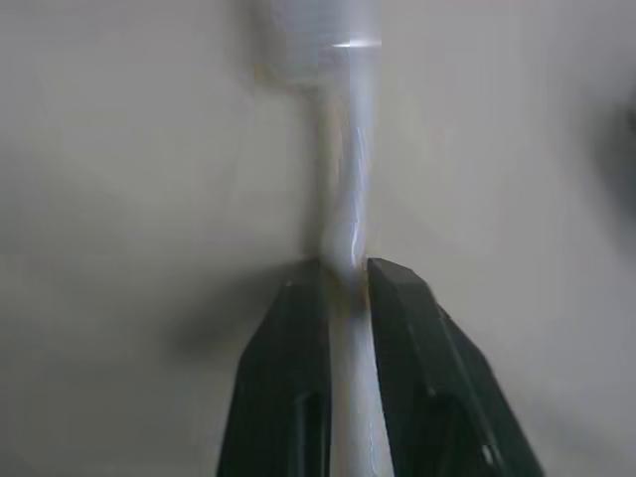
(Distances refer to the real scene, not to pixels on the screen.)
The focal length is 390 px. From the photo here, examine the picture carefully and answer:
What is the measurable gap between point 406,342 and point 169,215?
57mm

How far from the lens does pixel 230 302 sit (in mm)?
93

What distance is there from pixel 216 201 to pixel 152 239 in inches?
0.64

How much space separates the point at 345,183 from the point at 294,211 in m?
0.01

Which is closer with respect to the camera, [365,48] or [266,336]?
[266,336]

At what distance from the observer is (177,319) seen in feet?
0.29

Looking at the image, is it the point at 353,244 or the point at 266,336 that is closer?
the point at 266,336

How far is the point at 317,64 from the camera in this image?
9.1 cm

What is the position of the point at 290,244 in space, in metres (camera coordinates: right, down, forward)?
(-0.007, 0.001, 0.097)

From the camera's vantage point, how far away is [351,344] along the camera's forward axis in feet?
0.32

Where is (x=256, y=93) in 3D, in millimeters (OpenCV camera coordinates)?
(-14, -34, 91)

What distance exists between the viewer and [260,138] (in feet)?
0.30

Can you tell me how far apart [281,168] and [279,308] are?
3.8 cm

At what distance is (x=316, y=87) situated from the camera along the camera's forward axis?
0.09m

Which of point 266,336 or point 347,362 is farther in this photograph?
point 347,362

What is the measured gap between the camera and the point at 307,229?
3.80 inches

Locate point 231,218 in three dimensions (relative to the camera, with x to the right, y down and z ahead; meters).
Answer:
(-0.020, -0.005, 0.092)

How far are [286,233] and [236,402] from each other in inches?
1.79

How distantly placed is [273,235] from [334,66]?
4.2cm

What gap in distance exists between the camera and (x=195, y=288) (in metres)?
0.09

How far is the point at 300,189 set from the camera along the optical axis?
96mm
